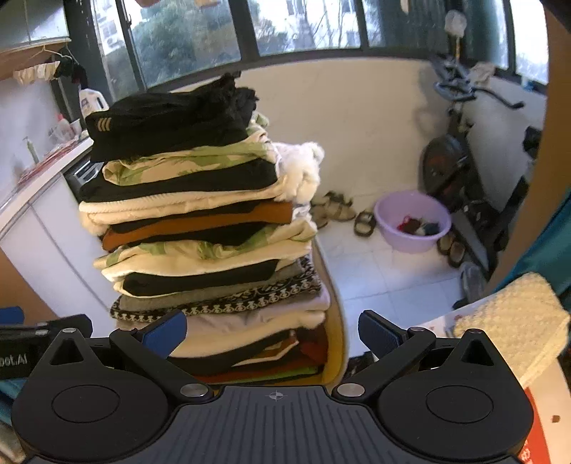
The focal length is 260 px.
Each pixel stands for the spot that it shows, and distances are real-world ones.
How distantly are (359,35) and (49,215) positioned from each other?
1918 millimetres

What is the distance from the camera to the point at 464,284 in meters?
1.046

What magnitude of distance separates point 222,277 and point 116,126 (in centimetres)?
32.3

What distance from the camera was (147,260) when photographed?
0.467 m

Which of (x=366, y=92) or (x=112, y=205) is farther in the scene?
(x=366, y=92)

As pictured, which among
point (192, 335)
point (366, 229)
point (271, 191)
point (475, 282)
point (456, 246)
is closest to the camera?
point (271, 191)

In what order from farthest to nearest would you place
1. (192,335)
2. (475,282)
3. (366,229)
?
(366,229)
(475,282)
(192,335)

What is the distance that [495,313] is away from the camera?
414mm

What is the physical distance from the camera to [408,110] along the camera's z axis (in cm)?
136.6

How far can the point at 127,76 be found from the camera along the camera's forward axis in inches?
53.22

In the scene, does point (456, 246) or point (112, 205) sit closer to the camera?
point (112, 205)

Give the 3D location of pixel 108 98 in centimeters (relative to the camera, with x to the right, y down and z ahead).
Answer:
(-115.0, -107.0, 141.9)

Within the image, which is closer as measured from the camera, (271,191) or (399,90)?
(271,191)

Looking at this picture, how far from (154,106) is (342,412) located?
462mm

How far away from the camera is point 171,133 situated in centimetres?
35.7

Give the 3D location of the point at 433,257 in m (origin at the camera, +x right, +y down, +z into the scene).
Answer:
(0.895, 0.041, 1.297)

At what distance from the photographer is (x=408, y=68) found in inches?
46.62

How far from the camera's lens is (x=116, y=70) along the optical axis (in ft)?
4.312

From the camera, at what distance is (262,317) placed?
1.597 feet

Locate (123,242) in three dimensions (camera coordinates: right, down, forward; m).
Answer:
(-0.292, -0.015, 0.473)

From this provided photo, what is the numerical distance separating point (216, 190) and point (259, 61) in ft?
4.567

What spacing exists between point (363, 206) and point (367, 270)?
1.923 ft

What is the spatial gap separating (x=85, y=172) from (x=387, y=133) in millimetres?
1771
